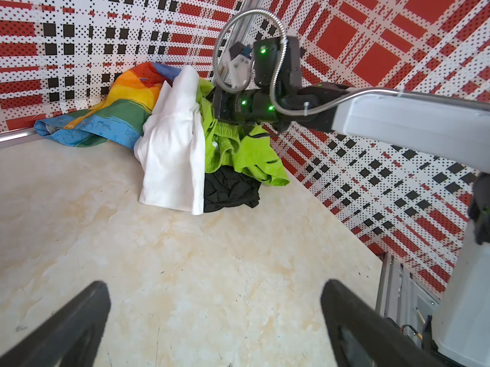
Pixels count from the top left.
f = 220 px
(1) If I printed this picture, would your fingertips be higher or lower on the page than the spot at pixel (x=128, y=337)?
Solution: higher
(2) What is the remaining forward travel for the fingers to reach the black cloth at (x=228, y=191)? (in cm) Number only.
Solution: 36.9
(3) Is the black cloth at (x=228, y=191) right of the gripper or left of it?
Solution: right
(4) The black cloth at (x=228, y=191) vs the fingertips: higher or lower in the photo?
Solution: higher
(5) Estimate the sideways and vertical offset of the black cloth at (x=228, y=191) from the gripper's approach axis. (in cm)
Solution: right by 3.7 and down by 18.6
